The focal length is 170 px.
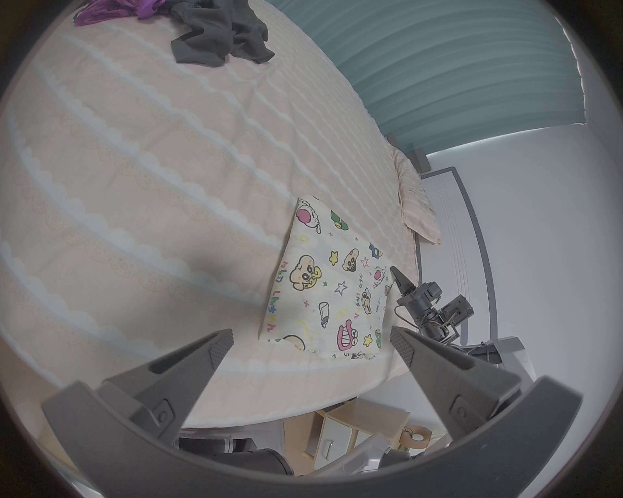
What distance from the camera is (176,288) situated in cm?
12.4

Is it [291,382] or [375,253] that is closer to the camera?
[291,382]

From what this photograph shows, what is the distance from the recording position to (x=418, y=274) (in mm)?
932

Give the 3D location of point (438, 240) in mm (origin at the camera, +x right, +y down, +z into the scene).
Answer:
(826, -60, 930)

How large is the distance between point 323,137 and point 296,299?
367mm

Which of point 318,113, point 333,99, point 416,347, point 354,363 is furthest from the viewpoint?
point 333,99

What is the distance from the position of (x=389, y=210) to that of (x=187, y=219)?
2.258 feet

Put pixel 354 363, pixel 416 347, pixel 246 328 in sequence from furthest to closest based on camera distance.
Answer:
1. pixel 354 363
2. pixel 246 328
3. pixel 416 347

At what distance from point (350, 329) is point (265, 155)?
0.289 meters

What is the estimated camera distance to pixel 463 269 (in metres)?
0.776

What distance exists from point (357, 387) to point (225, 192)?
44.8 centimetres

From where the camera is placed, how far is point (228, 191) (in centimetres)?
17.5

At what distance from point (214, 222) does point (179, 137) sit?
0.108 metres

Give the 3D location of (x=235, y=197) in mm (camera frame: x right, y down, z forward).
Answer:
(-88, -60, 181)

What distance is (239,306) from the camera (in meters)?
0.167

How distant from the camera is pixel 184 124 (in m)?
0.136

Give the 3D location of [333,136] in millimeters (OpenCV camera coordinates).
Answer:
(58, -302, 396)

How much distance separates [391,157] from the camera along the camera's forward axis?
39.13 inches

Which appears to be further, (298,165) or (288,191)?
(298,165)

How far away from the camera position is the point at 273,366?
180 mm

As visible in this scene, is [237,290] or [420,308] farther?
[420,308]

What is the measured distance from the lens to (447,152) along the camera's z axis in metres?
1.159

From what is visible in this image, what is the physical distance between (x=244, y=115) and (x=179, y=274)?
9.24 inches
